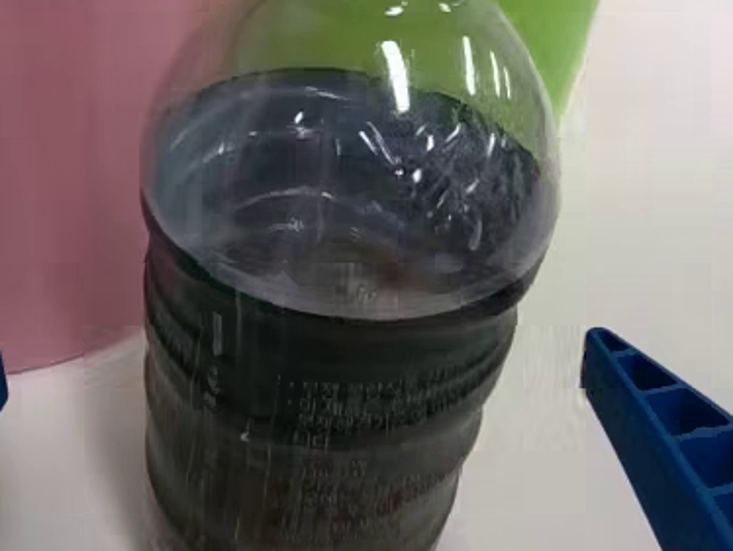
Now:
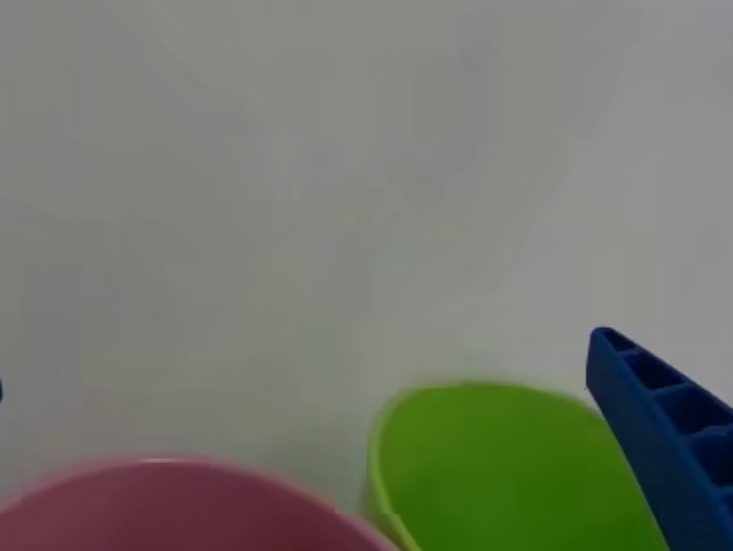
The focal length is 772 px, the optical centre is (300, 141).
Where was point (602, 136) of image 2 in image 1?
out of view
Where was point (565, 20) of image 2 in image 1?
out of view
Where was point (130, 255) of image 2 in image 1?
out of view
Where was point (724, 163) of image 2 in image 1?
out of view
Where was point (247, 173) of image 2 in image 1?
out of view
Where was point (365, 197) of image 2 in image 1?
out of view
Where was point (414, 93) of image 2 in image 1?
out of view
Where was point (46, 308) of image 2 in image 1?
out of view
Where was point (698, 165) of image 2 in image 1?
out of view
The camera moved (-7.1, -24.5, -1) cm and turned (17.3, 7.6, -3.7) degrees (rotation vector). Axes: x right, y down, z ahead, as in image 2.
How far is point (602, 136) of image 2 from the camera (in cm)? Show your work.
Same point in image 1: out of view, so can't triangulate
Depth ≈ 44.1 cm
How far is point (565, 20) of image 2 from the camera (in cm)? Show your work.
Same point in image 1: out of view, so can't triangulate
Depth ≈ 39.1 cm
